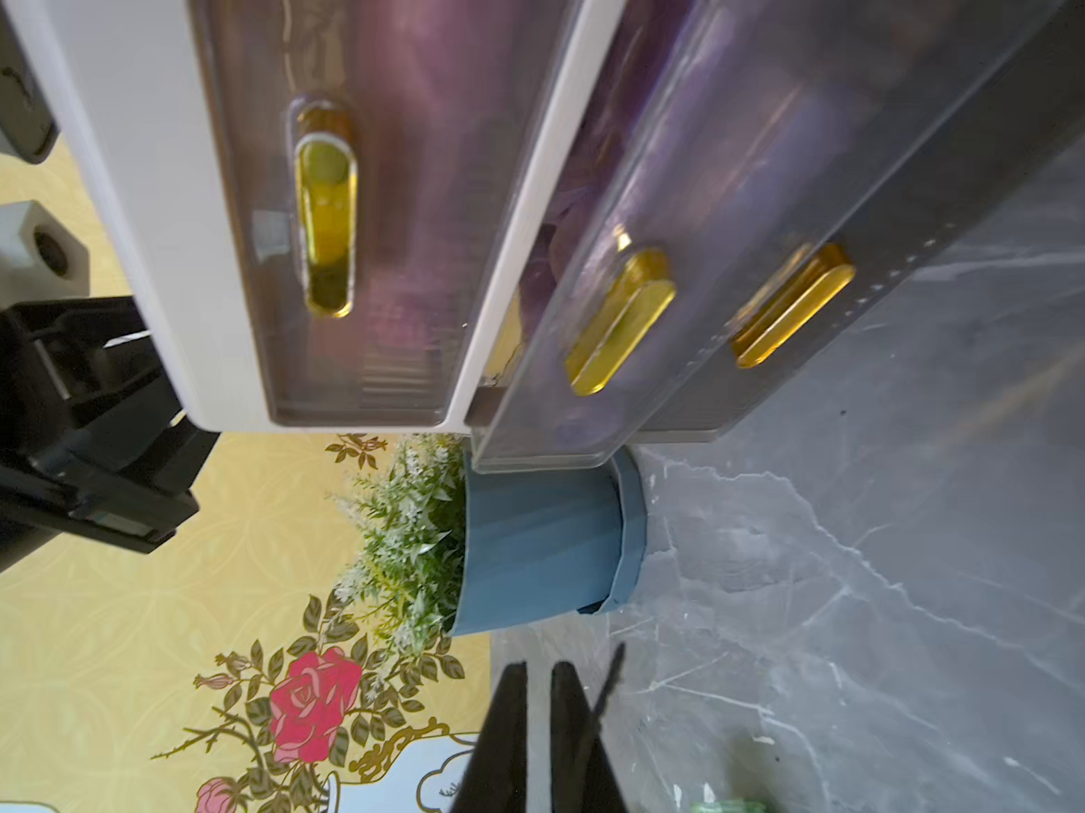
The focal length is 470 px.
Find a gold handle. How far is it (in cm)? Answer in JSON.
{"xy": [639, 297], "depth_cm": 11.1}
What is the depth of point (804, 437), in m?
0.219
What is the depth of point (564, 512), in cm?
32.4
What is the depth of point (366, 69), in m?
0.081
